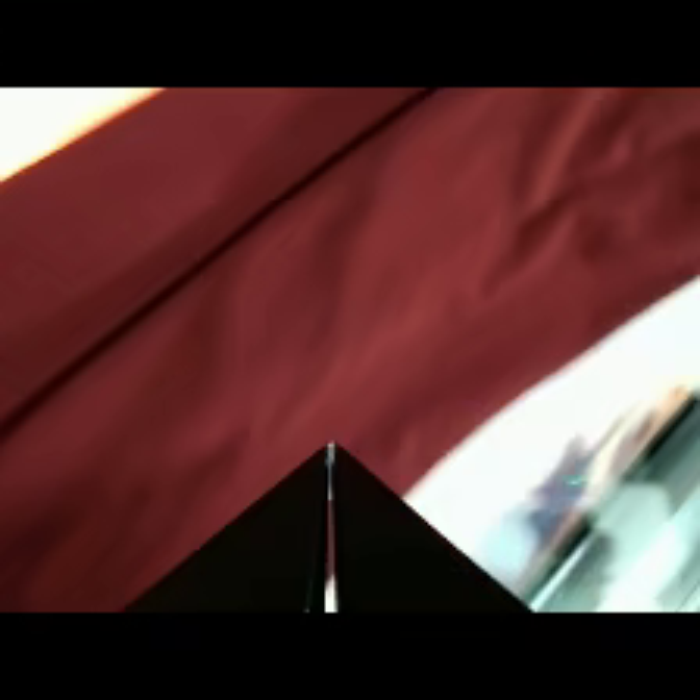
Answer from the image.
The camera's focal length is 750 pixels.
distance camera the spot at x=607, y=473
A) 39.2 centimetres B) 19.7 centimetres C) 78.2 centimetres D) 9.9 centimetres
A
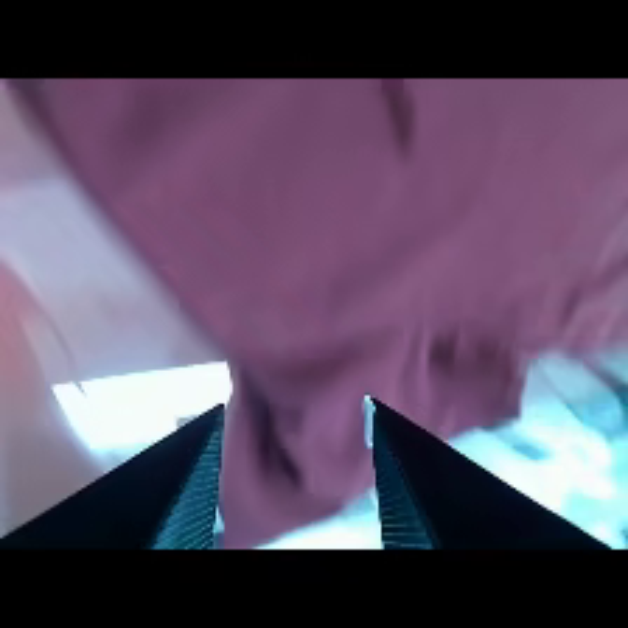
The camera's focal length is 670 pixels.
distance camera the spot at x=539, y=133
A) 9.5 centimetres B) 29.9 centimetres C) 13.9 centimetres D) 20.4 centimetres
B
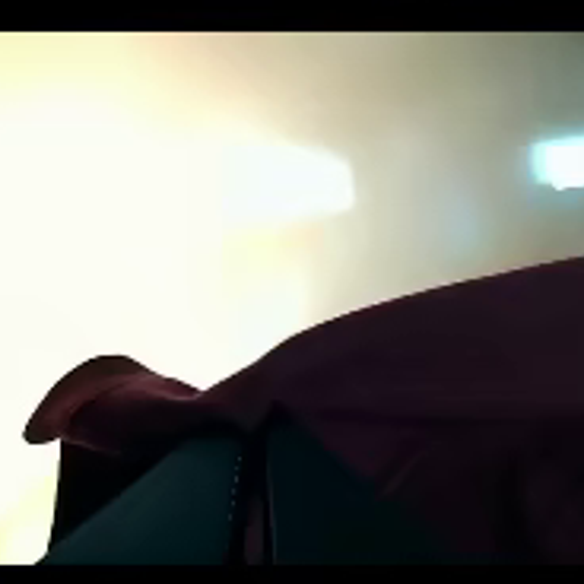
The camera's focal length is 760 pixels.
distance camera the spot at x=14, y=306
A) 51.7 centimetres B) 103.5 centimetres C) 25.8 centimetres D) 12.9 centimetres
C
